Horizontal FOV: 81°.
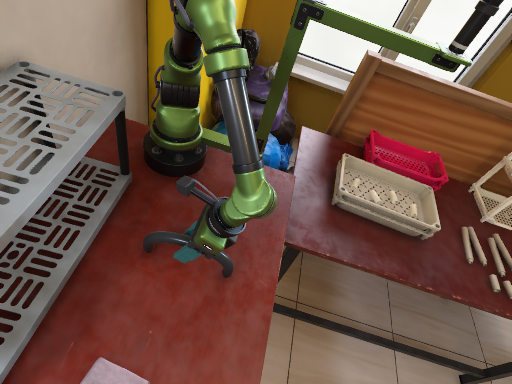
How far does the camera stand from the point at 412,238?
0.947 m

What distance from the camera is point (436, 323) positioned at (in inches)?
62.37

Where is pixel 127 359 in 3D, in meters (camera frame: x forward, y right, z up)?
(0.513, -0.219, -0.286)

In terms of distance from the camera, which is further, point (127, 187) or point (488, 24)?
point (488, 24)

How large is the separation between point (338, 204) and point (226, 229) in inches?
21.44

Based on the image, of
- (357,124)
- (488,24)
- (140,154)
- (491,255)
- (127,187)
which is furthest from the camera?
(488,24)

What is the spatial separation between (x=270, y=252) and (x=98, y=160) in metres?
0.497

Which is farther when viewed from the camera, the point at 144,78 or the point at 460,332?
the point at 460,332

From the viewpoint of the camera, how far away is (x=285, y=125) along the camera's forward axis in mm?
1923

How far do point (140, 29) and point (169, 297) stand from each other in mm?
838

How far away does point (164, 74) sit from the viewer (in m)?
0.625

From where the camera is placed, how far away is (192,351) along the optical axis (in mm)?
545

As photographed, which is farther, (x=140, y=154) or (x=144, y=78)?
(x=144, y=78)

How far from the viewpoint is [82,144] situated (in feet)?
1.563

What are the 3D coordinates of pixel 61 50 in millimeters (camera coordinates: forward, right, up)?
(659, -426, 310)

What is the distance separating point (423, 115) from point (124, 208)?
1.059m

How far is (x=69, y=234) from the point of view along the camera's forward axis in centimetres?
59.7

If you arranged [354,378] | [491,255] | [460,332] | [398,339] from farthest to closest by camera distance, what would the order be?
[460,332], [398,339], [354,378], [491,255]

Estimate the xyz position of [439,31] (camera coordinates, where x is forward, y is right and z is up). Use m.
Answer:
(3.152, 1.924, 1.682)

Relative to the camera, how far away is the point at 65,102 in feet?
1.719

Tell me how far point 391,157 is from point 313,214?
1.525 feet

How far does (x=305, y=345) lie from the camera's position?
1342mm

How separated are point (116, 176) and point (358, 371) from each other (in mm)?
1295
